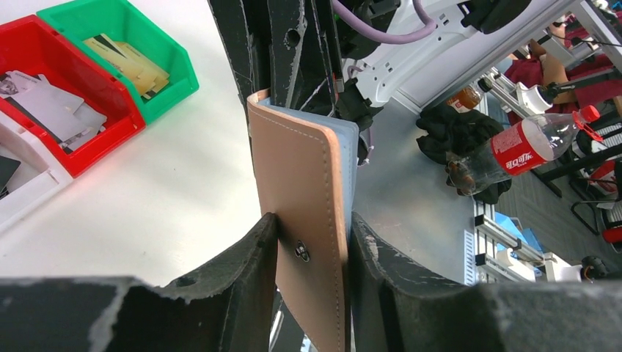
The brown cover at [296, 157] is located 4.2 cm from the end effector's fingertips.
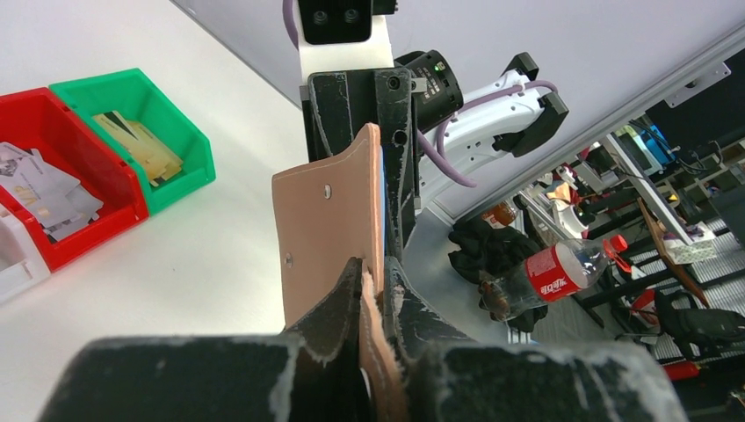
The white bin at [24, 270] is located 41.4 cm from the end effector's fingertips.
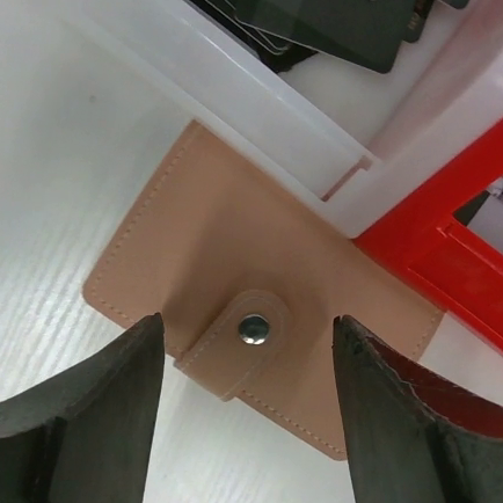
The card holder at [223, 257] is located 2.3 cm from the end effector's fingertips.
